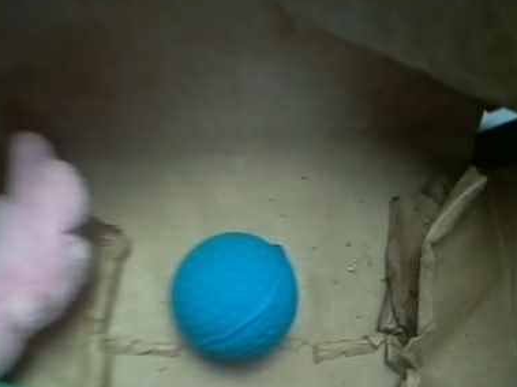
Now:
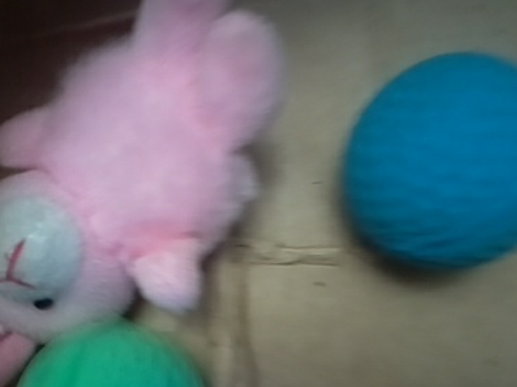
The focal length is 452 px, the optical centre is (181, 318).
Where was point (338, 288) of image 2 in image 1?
[174, 372]
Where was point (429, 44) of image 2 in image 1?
[238, 221]
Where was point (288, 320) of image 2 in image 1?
out of view
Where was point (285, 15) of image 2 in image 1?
[150, 197]
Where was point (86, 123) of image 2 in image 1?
[7, 255]
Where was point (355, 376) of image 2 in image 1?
out of view
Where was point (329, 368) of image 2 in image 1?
out of view
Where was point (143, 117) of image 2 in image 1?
[42, 255]
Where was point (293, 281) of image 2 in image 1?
[144, 366]
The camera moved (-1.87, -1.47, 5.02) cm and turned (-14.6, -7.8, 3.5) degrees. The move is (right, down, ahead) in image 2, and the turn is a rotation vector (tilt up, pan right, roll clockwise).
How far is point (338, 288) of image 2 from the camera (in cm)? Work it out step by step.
Same point in image 1: (174, 372)
Lens distortion: small
Without the rotation = (174, 372) rotated by (14.6, 7.8, -3.5) degrees = (236, 254)
Parallax in x = 236 - 338 = -102 px
Pixels from centre = 236 - 181 = 55 px
Depth = (focal length * move right - pixels from centre * move ahead) / parallax = (452 * (-1.87) - 55 * 5.02) / (-102) = (-845.24 - 276.1) / (-102) = -1121.34 / (-102) = 11.0 cm
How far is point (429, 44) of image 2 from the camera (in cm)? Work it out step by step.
Same point in image 1: (238, 221)
Lens distortion: too large to triangulate
Estimated depth ≈ 10.0 cm
